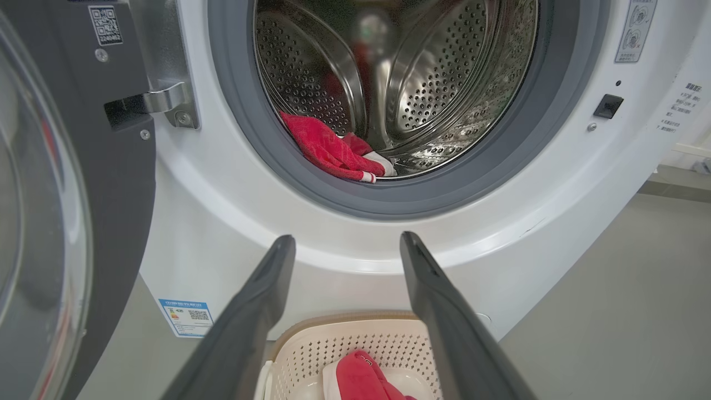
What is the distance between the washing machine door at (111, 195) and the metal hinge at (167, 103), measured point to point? Around 7.4 centimeters.
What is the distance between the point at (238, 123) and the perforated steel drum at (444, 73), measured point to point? Around 42.9 centimeters.
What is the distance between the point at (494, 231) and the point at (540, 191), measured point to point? Around 6.7 centimeters.
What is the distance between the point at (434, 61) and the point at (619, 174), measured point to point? Around 34.6 centimeters.
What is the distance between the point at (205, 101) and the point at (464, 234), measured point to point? Around 30.2 centimeters.
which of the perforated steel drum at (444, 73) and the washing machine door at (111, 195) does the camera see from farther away The perforated steel drum is further.
